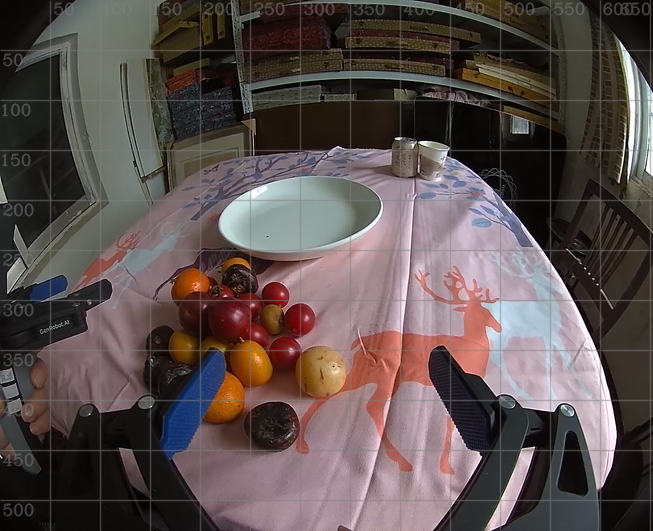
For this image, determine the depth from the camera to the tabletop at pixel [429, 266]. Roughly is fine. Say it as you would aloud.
twelve inches

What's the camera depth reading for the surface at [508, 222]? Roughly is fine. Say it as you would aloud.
fourteen inches

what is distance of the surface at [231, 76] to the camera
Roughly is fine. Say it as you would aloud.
forty-four inches

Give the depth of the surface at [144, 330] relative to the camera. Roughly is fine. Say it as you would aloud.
ten inches

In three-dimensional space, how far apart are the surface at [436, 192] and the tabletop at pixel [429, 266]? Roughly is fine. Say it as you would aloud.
ten inches

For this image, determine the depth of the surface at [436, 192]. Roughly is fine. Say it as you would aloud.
eighteen inches

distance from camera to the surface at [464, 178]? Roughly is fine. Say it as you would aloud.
twenty inches

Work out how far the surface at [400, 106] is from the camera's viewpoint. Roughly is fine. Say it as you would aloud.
forty inches

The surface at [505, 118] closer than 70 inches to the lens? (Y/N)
Y

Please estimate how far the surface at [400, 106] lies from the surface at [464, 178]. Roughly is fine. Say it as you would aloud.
thirty-two inches

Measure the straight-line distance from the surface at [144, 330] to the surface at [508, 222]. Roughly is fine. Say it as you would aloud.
twenty-three inches

